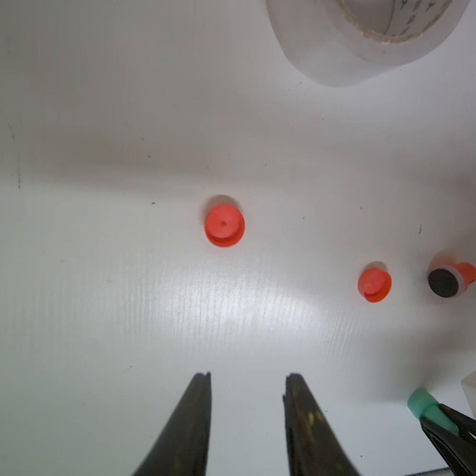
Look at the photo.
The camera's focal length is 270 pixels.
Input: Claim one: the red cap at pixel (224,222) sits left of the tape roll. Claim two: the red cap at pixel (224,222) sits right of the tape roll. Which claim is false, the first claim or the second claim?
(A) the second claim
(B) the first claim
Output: (A) the second claim
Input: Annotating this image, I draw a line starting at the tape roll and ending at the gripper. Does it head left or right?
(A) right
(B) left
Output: (B) left
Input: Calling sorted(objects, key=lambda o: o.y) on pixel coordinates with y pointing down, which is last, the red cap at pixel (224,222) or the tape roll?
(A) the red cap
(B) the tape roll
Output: (A) the red cap
